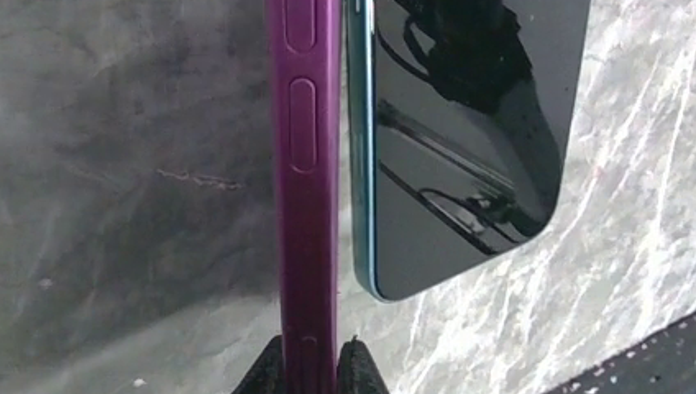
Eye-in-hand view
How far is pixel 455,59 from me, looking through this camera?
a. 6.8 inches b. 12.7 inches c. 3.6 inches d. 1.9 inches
a.
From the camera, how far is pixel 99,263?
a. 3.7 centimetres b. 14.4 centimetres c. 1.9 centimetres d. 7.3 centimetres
b.
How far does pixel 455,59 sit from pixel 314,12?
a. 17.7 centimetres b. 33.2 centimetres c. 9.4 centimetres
c.
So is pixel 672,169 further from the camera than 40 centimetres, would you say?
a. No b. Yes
a.
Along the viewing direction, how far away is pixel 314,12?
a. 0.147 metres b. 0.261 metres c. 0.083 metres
c.
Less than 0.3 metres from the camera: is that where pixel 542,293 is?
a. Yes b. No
a.
